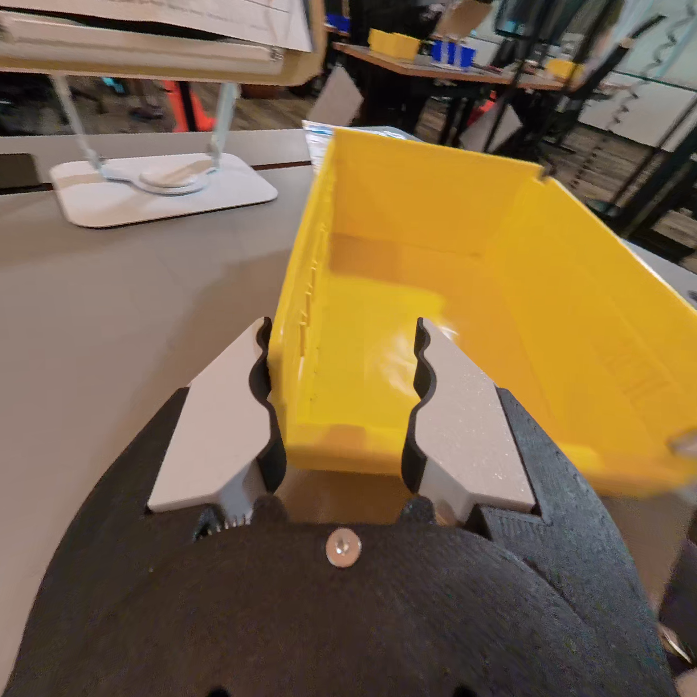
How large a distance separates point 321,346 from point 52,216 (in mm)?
312

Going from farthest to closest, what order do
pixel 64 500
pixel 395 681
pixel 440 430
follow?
1. pixel 64 500
2. pixel 440 430
3. pixel 395 681

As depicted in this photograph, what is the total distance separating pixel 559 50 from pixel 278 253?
5599mm

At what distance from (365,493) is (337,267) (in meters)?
0.219

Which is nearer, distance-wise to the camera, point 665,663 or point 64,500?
point 665,663

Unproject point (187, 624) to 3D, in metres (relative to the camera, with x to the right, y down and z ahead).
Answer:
(-0.023, 0.040, 0.042)

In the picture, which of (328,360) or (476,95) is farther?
(476,95)

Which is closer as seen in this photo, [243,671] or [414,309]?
[243,671]

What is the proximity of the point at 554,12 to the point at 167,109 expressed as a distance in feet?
10.607

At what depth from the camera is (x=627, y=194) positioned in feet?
10.718

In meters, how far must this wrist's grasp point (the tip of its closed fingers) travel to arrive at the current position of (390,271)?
0.182

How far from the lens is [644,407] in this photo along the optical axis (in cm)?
17.0

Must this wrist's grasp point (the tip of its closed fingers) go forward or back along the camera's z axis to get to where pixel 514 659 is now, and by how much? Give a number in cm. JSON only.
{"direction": "back", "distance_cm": 11.3}

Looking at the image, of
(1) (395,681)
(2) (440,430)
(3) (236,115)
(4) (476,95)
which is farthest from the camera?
(3) (236,115)

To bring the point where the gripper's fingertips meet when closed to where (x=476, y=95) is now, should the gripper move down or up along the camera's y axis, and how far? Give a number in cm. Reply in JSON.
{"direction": "up", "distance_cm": 194.0}

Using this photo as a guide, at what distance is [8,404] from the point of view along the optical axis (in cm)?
17.3

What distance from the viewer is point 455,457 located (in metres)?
0.070

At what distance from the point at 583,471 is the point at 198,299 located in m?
0.284

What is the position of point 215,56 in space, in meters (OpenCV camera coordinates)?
(-0.111, -0.244, 0.245)

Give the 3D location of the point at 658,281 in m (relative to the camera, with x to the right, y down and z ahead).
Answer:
(0.188, -0.041, 0.177)

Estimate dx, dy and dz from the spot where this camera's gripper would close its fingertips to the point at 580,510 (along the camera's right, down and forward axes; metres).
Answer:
(0.047, 0.047, -0.093)

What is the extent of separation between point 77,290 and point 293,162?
380mm

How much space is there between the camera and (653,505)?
190 millimetres

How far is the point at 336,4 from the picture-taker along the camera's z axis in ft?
10.851

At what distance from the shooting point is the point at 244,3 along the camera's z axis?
246 mm

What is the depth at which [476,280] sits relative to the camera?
32.9 cm

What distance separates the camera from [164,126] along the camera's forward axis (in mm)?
2479
